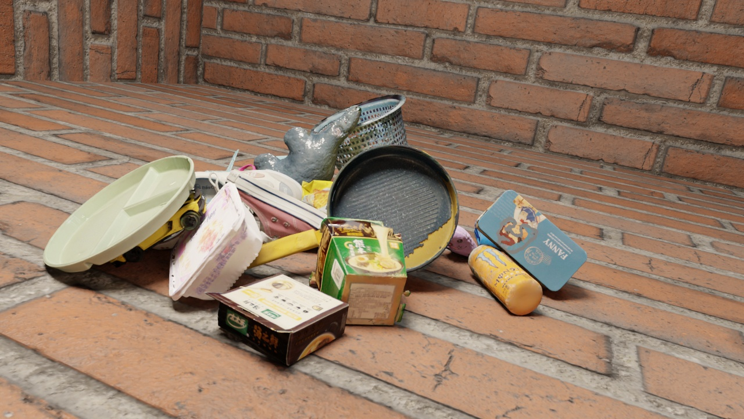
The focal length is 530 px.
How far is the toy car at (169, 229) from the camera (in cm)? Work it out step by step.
Opposite edges: (115, 266), (201, 192)
True size ~ 15.7 cm
Size in the image = sqrt((201 - 115)**2 + (266 - 192)**2) = 113 px
Depth = focal length * true size / size in the image = 530 * 15.7 / 113 = 73.6 cm
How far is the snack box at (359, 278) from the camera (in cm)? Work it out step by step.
Opposite edges: (359, 219), (359, 325)
True size ~ 13.8 cm
Size in the image = 325 - 219 = 106 px
Depth = focal length * true size / size in the image = 530 * 13.8 / 106 = 69.0 cm
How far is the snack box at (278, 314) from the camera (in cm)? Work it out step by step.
Opposite edges: (210, 292), (325, 345)
True size ~ 14.6 cm
Size in the image = sqrt((325 - 210)**2 + (345 - 292)**2) = 127 px
Depth = focal length * true size / size in the image = 530 * 14.6 / 127 = 60.9 cm
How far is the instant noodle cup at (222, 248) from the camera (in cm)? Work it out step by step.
Opposite edges: (246, 207), (172, 300)
True size ~ 15.8 cm
Size in the image = sqrt((246 - 172)**2 + (300 - 207)**2) = 119 px
Depth = focal length * true size / size in the image = 530 * 15.8 / 119 = 70.4 cm
